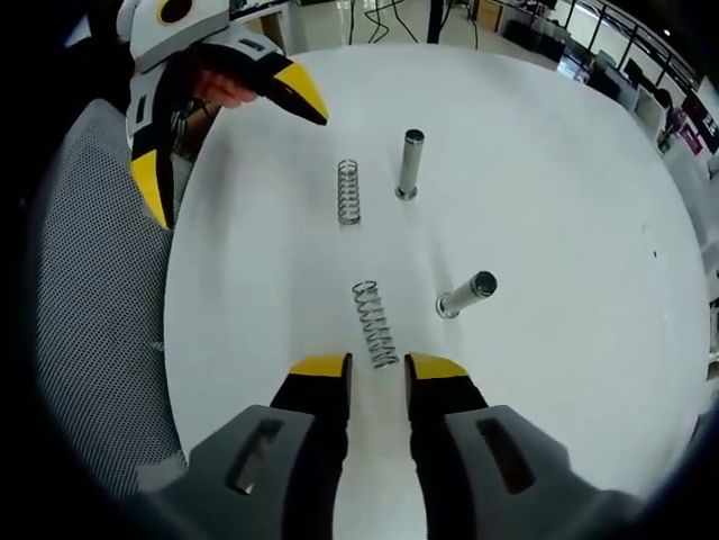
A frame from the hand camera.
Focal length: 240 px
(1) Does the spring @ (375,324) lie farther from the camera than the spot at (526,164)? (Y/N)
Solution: N
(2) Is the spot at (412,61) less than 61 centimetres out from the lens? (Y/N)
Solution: Y
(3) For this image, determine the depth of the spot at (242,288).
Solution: 15.4 centimetres
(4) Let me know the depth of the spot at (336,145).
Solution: 21.1 centimetres
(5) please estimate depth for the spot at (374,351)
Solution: 13.6 centimetres
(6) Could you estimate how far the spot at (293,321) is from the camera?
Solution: 14.5 centimetres
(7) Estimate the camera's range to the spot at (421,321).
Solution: 14.4 centimetres
